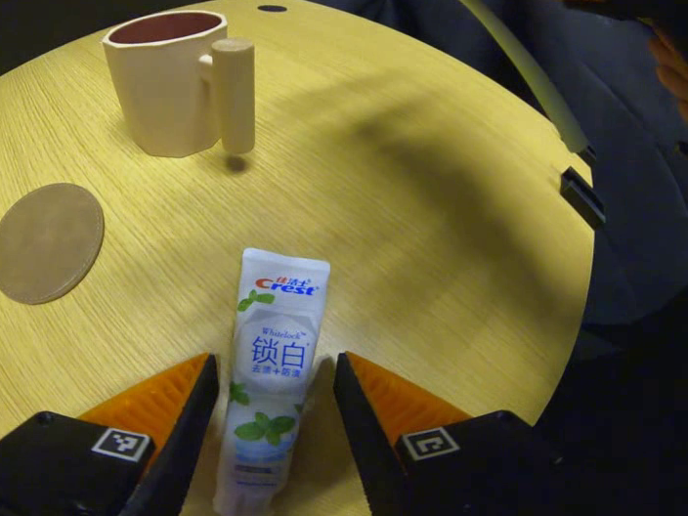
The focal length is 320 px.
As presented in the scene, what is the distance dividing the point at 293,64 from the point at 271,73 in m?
0.042

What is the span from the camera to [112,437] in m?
0.055

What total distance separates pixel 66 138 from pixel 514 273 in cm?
42.7

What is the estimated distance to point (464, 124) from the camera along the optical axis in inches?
13.05

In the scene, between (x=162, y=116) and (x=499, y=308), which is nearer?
(x=162, y=116)

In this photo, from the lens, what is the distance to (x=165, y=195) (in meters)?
0.190

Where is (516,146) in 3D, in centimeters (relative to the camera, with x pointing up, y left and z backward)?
(15.7, -23.6, -34.6)

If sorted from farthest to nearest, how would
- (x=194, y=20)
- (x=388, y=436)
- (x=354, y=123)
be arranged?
1. (x=354, y=123)
2. (x=194, y=20)
3. (x=388, y=436)

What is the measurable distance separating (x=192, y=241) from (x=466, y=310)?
0.654 ft

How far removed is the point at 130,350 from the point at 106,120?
0.775 feet

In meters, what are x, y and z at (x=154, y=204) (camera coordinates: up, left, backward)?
(0.041, 0.130, -0.185)

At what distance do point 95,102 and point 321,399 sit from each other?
0.363 meters

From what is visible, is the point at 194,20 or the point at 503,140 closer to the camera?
the point at 194,20

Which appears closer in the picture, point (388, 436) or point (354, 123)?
point (388, 436)

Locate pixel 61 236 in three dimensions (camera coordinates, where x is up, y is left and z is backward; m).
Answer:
(0.014, 0.195, -0.152)

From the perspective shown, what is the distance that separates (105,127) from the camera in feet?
0.648

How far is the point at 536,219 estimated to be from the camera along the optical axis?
28.8 cm

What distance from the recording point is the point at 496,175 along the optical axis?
29.9 centimetres

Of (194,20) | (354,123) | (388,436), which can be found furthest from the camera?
(354,123)

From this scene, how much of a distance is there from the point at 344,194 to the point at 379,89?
0.635 ft

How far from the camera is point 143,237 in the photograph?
0.173 m

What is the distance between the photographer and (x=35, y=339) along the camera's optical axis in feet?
0.395

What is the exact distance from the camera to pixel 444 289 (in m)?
0.220
